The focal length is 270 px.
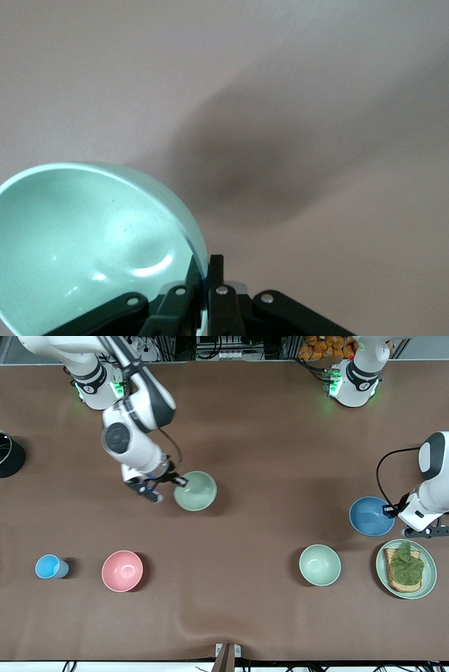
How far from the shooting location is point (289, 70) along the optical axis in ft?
0.746

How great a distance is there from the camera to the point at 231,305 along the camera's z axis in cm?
10.3

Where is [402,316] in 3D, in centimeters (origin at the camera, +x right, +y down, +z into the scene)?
(19.1, 16.0, 29.0)

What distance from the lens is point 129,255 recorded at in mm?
184

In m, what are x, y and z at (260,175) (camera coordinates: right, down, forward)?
(0.033, 0.007, 0.261)

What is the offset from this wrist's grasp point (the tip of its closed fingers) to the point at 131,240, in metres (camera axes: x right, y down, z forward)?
(-0.052, -0.012, 0.017)

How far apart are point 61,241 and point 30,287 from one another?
28mm

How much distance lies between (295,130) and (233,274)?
0.172 m

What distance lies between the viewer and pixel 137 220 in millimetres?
176

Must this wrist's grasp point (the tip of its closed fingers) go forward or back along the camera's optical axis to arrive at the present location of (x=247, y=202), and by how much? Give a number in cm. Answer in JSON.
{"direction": "forward", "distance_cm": 10.8}

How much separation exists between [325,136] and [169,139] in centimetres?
14.4

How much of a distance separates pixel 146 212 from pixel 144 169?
0.108 metres

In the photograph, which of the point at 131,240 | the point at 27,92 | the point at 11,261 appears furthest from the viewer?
the point at 27,92

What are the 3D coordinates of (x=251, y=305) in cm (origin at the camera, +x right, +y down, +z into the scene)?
(1.0, 5.7, 11.2)

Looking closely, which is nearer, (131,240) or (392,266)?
(131,240)

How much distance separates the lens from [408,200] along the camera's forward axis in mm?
249

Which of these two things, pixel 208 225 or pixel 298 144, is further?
pixel 208 225

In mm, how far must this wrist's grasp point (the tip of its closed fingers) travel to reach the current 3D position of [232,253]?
133

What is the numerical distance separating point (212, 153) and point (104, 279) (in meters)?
0.137

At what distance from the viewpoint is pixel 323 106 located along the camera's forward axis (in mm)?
233

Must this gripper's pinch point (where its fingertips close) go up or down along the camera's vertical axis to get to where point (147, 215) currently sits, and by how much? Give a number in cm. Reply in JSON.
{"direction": "up", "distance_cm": 3.0}

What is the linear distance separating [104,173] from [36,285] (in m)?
0.093

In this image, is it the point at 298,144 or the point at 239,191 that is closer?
the point at 298,144

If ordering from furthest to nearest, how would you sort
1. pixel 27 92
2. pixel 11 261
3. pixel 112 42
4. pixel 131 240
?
pixel 27 92 > pixel 112 42 > pixel 131 240 > pixel 11 261

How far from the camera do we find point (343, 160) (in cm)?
24.5

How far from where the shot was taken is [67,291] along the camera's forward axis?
0.548ft

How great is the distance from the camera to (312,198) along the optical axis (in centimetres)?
26.1
